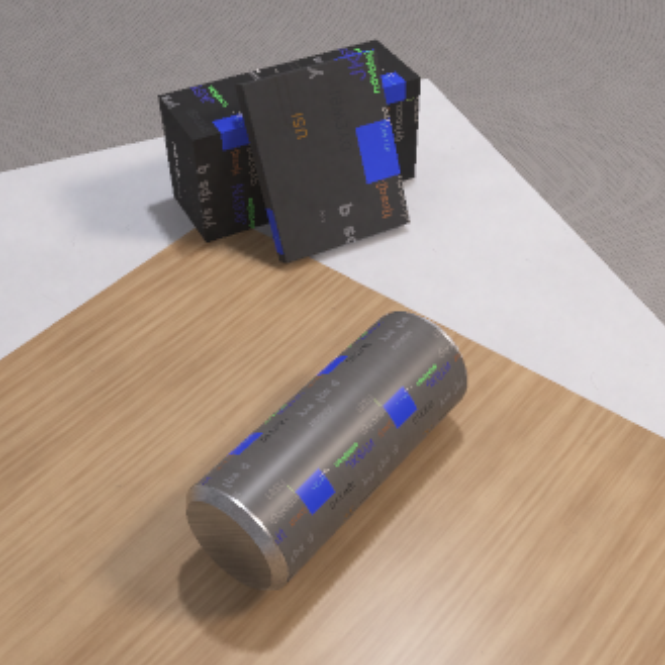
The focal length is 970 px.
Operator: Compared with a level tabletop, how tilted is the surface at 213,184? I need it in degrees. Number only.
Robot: 90
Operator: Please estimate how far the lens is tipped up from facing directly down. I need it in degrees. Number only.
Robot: 47
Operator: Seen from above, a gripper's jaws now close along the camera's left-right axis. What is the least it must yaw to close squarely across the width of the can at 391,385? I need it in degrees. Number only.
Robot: 39
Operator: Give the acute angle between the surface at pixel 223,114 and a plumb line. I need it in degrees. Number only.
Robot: 90
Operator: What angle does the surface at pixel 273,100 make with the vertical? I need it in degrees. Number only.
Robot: 27
